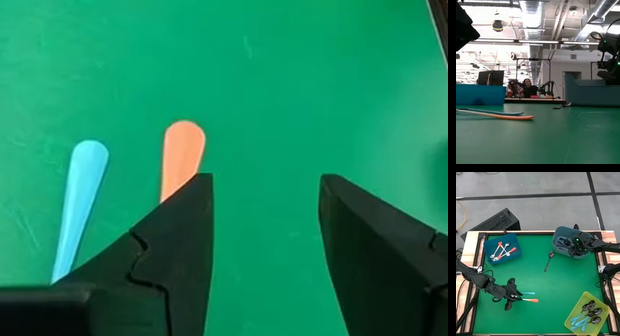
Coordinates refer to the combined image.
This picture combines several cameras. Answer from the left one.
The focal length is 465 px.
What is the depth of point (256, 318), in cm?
21.5
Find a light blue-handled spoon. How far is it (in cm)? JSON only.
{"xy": [80, 196], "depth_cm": 21.9}
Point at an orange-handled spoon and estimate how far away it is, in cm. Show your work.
Pixel: (180, 156)
Edge pixels: (162, 160), (200, 163)
Size in the image = √((200 − 162)² + (163 − 160)²) = 38 px
Physical size ≈ 2.0 cm
Distance = focal length × physical size ÷ size in the image = 465 × 2.0 ÷ 38 = 24.5 cm
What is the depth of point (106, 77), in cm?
26.0
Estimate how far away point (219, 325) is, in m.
0.21
